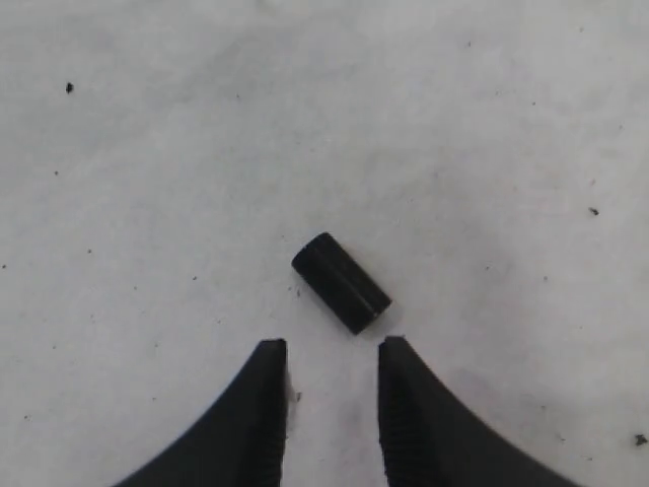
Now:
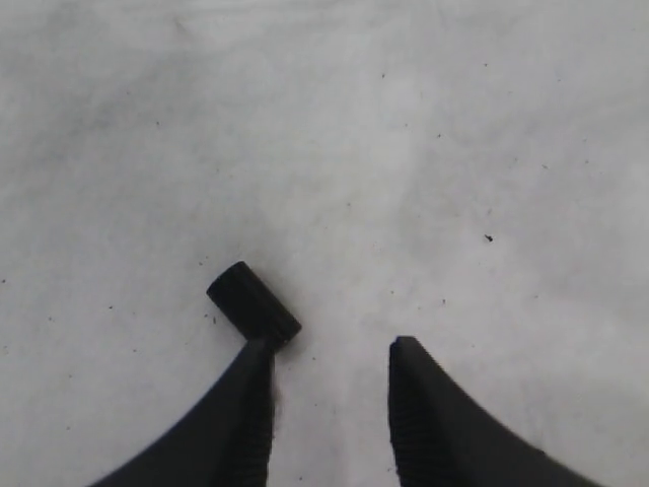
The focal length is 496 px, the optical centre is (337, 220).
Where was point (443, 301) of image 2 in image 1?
[545, 279]
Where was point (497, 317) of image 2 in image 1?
[607, 296]
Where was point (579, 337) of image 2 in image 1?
out of view
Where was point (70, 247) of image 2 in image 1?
[154, 218]
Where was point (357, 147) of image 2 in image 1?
[444, 116]
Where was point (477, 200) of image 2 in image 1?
[578, 170]
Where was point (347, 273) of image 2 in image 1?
[437, 247]
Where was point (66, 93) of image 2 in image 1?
[150, 69]
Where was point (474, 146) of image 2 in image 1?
[572, 113]
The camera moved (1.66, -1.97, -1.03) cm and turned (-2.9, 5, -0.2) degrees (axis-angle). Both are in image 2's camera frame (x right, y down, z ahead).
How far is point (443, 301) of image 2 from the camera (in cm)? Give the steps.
Match in image 1: (545, 279)
Lens distortion: small
Corrected for the turn = (545, 279) rotated by (2.9, -5, 0.2) degrees = (495, 253)
Shift in x = 495 - 443 = 52 px
Pixels from centre = 495 - 337 = 158 px
Depth = (focal length * move right - pixels from centre * move ahead) / shift = (496 * 1.66 - 158 * (-1.03)) / 52 = (823.36 - (-162.74)) / 52 = 986.1 / 52 = 19.0 cm
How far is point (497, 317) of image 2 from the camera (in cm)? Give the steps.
Match in image 1: (607, 296)
Lens distortion: small
Corrected for the turn = (607, 296) rotated by (2.9, -5, 0.2) degrees = (552, 269)
Shift in x = 552 - 497 = 55 px
Pixels from centre = 552 - 337 = 215 px
Depth = (focal length * move right - pixels from centre * move ahead) / shift = (496 * 1.66 - 215 * (-1.03)) / 55 = (823.36 - (-221.45)) / 55 = 1044.81 / 55 = 19.0 cm
